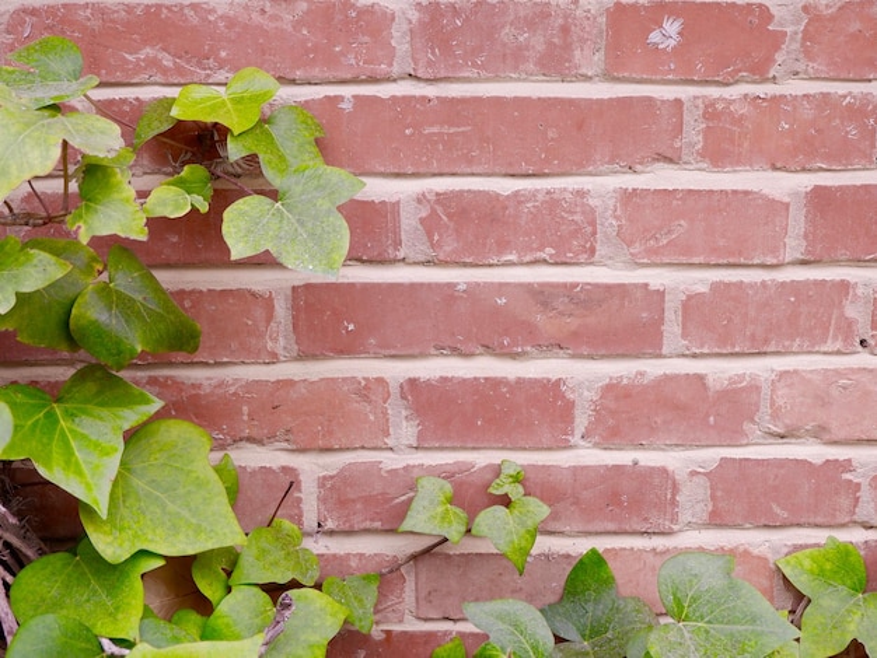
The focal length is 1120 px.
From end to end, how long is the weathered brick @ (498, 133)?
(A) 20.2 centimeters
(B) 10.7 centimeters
A

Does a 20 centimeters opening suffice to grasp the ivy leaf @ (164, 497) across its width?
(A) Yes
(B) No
A

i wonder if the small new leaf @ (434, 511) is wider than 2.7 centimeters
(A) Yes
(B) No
A

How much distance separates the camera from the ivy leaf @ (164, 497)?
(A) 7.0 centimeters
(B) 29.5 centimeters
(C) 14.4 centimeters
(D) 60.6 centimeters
D

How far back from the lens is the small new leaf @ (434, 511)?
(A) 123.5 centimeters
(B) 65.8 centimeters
B

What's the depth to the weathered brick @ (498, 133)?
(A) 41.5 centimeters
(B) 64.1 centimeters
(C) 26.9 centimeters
B

